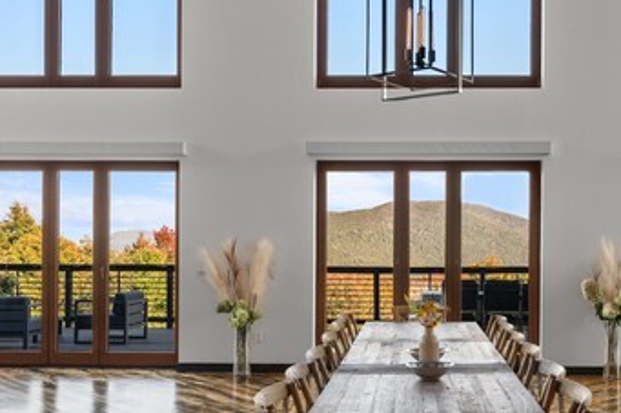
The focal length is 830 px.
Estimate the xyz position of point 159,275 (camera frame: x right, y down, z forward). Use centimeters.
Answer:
(-152, 71, 871)

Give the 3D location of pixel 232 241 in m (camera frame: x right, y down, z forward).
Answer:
(-0.75, 0.34, 8.31)

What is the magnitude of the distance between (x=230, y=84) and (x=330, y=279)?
219cm

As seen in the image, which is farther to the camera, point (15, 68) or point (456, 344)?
point (15, 68)

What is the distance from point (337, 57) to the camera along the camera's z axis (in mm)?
8494

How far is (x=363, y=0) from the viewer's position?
28.1 feet

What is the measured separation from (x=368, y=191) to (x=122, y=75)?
2.74m

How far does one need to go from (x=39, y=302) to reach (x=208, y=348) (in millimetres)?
1828

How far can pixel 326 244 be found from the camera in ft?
27.8

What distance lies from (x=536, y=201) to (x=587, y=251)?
28.4 inches

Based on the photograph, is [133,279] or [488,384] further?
[133,279]

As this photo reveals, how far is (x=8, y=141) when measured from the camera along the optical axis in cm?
879

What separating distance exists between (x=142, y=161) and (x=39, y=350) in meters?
2.19

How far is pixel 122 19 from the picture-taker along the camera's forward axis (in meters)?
8.79

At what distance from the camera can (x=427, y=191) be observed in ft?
27.3

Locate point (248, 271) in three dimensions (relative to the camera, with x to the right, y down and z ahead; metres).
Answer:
(-0.59, 0.64, 8.17)

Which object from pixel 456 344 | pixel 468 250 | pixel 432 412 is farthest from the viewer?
pixel 468 250

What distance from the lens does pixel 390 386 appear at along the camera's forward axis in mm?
3450

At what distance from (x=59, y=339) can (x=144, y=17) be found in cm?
337

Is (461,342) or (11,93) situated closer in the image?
(461,342)

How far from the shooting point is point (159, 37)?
28.7 feet

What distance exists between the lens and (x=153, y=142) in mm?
8530

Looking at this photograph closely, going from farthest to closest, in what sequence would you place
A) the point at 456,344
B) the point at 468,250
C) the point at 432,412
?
the point at 468,250 → the point at 456,344 → the point at 432,412
